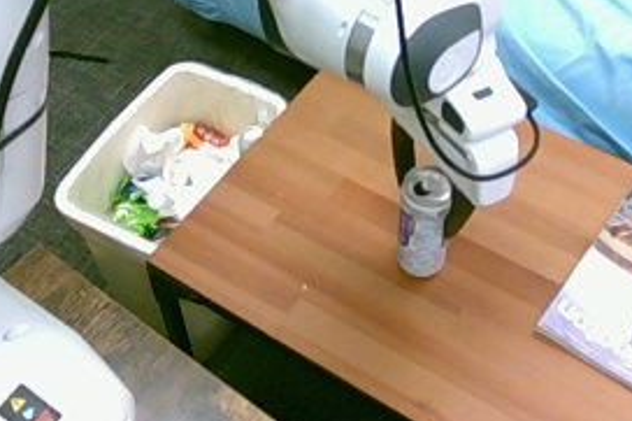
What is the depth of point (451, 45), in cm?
72.5
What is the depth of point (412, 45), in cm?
71.5
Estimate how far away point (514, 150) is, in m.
0.84
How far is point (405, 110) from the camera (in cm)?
94.1
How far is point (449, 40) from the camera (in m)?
0.72
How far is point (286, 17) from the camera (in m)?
0.77
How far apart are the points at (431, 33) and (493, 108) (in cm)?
13.6
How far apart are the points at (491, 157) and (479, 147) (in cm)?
1.5
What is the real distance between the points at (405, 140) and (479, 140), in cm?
16.3
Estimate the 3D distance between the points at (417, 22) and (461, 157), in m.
0.20
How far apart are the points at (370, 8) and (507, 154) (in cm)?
20.5
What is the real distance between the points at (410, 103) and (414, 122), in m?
0.18
